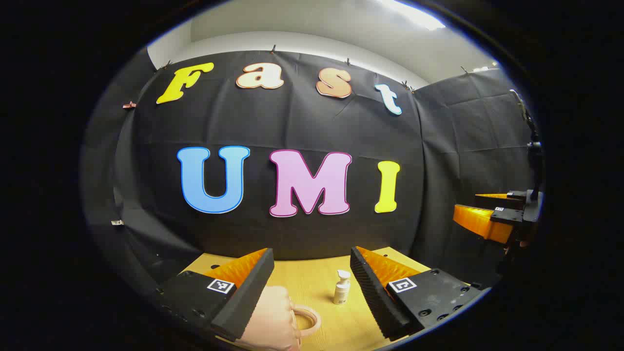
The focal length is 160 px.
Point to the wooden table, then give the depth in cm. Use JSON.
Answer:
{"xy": [312, 278], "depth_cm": 57.7}

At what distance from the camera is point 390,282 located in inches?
2.50

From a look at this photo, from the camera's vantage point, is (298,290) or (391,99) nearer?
(298,290)

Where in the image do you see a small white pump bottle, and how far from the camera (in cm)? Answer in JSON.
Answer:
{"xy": [341, 287], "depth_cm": 35.6}

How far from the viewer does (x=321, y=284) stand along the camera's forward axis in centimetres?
52.6

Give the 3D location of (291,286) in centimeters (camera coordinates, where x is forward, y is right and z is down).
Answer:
(50.5, -9.8, 50.8)

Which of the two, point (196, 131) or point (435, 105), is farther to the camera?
point (435, 105)

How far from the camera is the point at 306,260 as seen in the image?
0.73 m

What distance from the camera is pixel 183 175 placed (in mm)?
512

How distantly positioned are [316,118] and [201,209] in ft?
2.30

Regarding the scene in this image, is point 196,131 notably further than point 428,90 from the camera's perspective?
No

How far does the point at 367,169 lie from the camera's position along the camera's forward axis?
2.391ft

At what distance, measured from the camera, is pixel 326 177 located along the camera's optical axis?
67.5 centimetres

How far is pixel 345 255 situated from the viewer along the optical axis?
0.75 meters

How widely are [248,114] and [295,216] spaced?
539mm

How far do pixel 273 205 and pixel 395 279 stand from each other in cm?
60.8

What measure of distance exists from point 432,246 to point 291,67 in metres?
1.44

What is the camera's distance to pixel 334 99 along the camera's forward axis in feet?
2.25

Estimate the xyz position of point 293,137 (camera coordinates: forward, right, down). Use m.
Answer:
(0.639, -0.091, -0.195)

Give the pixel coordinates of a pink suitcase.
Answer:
(273,317)
